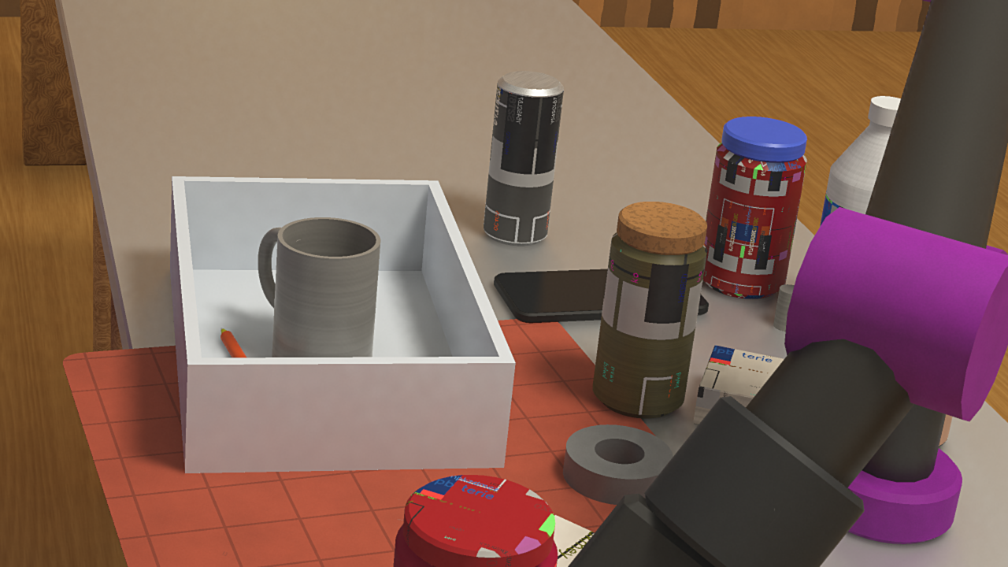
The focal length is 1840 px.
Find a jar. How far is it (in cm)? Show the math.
Position in the image: (754, 206)
Opposite edges: (738, 297), (767, 118)
Apparent size = sqrt((767 - 738)^2 + (297 - 118)^2) = 181 px
Physical size ≈ 14.1 cm
Distance = focal length * physical size / apparent size = 1840 * 14.1 / 181 = 143.3 cm
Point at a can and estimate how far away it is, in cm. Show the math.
Position in the image: (523, 157)
Opposite edges: (514, 245), (532, 71)
Apparent size = sqrt((532 - 514)^2 + (245 - 71)^2) = 175 px
Physical size ≈ 14.1 cm
Distance = focal length * physical size / apparent size = 1840 * 14.1 / 175 = 148.3 cm
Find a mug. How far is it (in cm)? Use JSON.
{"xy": [321, 287], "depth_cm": 121.4}
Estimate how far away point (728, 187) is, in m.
1.41
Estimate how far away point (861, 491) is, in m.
1.12
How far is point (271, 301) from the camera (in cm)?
129.3
